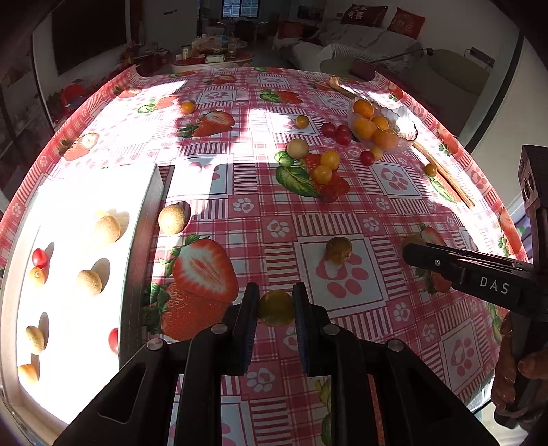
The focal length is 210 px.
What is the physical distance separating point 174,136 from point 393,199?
30.5 cm

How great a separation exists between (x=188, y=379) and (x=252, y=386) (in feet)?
0.290

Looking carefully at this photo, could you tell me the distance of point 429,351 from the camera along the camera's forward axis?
133 mm

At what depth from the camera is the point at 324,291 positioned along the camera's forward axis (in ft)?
0.523

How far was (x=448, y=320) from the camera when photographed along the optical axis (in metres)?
0.150

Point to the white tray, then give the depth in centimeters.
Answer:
(142, 217), 14.4 centimeters

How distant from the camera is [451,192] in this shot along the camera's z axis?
0.882 feet

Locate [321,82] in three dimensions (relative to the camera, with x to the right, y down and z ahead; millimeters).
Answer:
(125, -417, 460)

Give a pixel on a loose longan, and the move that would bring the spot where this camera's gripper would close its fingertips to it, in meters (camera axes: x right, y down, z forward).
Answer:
(171, 219), offset (-0.082, -0.047, 0.022)

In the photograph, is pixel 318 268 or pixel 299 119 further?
pixel 299 119

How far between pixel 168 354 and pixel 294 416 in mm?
104

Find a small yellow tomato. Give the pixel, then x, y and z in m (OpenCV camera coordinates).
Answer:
[276, 308], at (0.000, 0.040, 0.109)

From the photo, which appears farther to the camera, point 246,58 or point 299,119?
point 246,58

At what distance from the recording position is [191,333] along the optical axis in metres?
0.130

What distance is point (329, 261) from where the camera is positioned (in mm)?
174

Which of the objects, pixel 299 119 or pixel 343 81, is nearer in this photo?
pixel 299 119

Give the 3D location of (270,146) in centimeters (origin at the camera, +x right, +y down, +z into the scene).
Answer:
(-0.8, -11.1, 25.2)

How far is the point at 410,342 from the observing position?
0.456ft

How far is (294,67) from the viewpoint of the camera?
6.730 ft

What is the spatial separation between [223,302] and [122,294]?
73 mm
